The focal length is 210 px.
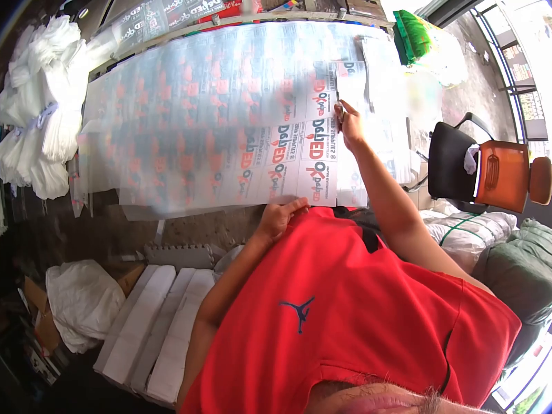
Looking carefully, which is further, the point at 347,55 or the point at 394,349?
the point at 347,55

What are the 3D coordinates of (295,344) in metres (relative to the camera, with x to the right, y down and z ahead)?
(0.018, 0.144, 0.190)

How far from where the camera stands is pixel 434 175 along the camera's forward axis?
41.64 inches

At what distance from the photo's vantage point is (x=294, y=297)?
0.255 meters

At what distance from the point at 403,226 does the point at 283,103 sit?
0.463 m

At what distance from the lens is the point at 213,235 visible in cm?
145.4

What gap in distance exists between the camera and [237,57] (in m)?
0.551

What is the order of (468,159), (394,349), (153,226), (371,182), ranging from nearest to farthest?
1. (394,349)
2. (371,182)
3. (468,159)
4. (153,226)

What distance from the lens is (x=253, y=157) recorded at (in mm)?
568

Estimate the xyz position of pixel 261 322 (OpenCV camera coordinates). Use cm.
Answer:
(-2.0, 14.0, 23.3)

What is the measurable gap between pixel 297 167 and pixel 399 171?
1.266ft

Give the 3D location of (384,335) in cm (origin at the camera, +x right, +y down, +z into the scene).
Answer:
(9.8, 12.1, 15.4)

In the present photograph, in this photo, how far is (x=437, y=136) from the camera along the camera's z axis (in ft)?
3.255

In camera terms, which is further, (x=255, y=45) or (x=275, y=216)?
(x=255, y=45)

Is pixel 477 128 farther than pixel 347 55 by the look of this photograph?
Yes

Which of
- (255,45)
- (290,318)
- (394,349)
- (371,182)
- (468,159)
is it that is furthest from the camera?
(468,159)

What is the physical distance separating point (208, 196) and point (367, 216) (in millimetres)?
444

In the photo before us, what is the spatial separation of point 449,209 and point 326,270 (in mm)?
1630

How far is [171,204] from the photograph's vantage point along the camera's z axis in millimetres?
603

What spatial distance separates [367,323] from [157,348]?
1096 mm

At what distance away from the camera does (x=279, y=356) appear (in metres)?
0.180

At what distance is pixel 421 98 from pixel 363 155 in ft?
4.200

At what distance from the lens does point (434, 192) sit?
3.634 ft
